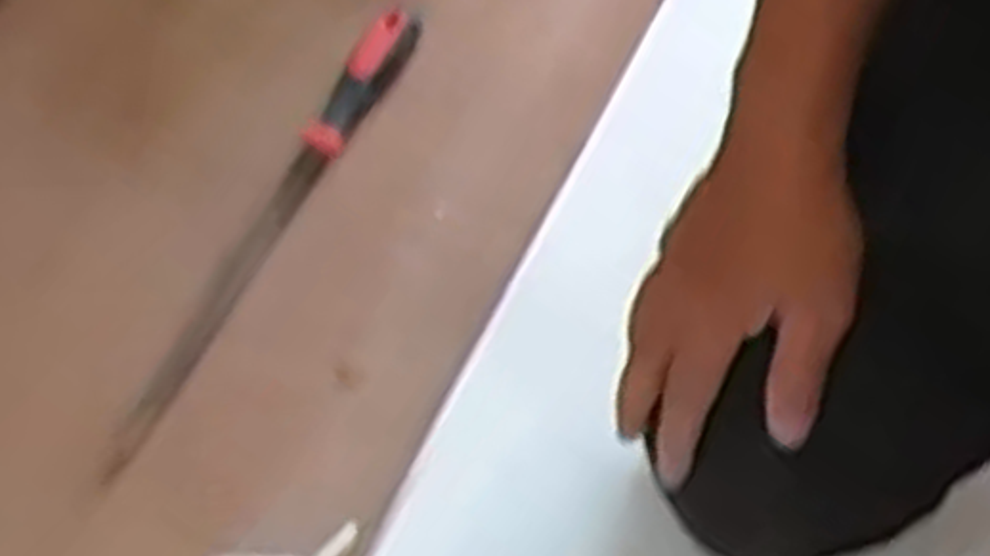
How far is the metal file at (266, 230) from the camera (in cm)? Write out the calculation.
Edges: (410, 10), (103, 473)
Actual span ~ 30.9 cm
Span in the image = sqrt((410 - 103)**2 + (473 - 10)**2) = 556 px
Focal length ~ 1450 px
Distance from the camera = focal length * actual span / span in the image = 1450 * 30.9 / 556 = 80.6 cm
